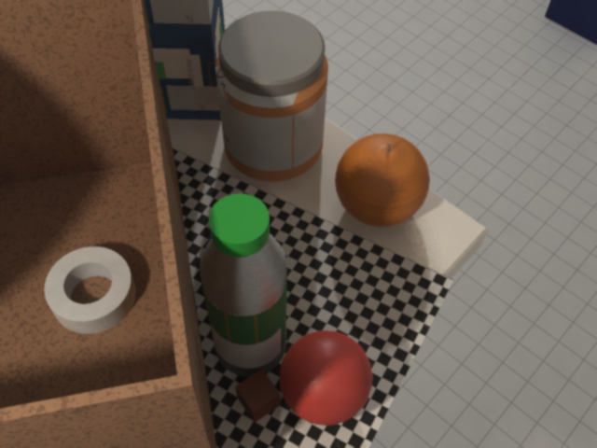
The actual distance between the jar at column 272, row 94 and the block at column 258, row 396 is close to 7.7 inches.
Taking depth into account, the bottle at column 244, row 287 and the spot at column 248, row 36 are 7.8 inches apart.
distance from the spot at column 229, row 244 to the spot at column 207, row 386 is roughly 5.9 inches
